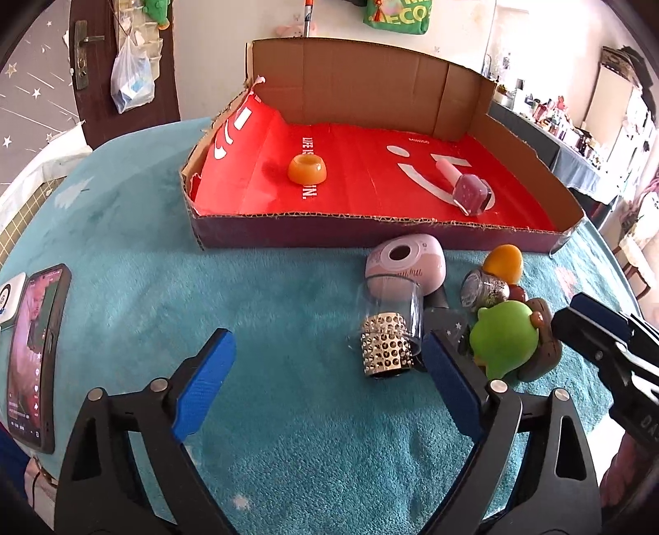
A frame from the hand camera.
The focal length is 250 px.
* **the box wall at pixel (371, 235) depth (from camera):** 16.3 cm
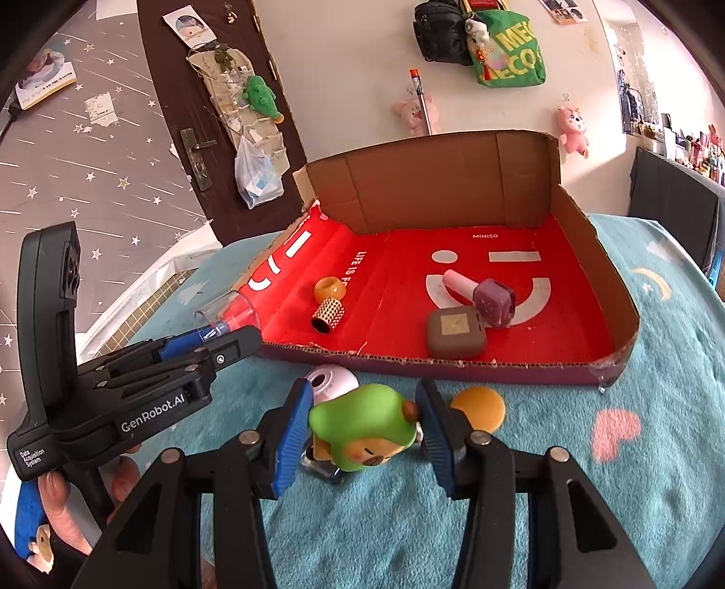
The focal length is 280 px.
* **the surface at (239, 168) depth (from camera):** 92.4 cm
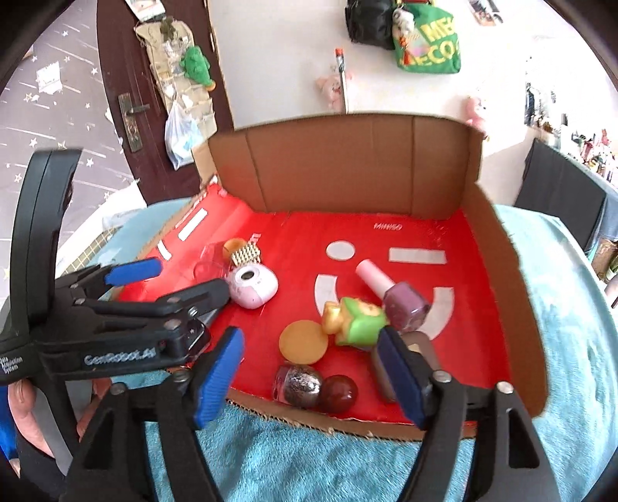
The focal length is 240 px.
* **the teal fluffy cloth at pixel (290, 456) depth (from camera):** 12.8 cm
